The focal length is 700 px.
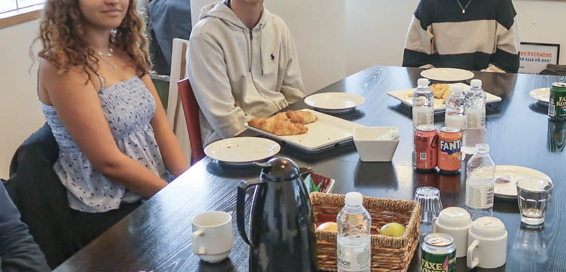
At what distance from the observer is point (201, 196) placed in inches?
73.2

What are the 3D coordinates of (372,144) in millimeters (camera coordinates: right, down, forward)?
(266, 24, 2050)

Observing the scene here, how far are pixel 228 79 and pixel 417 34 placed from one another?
1163mm

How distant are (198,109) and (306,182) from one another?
1296 mm

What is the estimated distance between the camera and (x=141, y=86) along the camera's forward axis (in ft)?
8.08

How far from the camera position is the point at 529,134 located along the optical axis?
2.30 m

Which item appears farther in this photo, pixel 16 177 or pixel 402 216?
pixel 16 177

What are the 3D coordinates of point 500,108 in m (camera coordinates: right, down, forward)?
(0.85, -0.11, 2.65)

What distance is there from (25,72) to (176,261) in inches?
99.0

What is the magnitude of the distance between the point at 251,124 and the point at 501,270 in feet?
3.87

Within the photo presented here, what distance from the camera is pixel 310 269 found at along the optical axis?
4.42 ft

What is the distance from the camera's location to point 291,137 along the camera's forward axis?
7.49 feet

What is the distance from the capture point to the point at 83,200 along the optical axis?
7.57 ft

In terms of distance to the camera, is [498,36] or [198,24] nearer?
[198,24]

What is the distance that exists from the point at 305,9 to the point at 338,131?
177 cm

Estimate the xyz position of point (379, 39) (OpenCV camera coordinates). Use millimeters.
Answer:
(706, -702, 5027)

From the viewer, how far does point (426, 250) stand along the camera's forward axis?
1.26 m

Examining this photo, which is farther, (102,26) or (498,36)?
(498,36)

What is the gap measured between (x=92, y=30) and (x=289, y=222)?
1.38 m

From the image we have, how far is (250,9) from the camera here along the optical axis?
2.96 m

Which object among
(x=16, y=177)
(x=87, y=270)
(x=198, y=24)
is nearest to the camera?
(x=87, y=270)

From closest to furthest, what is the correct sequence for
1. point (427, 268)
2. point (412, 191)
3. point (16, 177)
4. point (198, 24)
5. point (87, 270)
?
point (427, 268) < point (87, 270) < point (412, 191) < point (16, 177) < point (198, 24)

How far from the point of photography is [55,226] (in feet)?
7.35
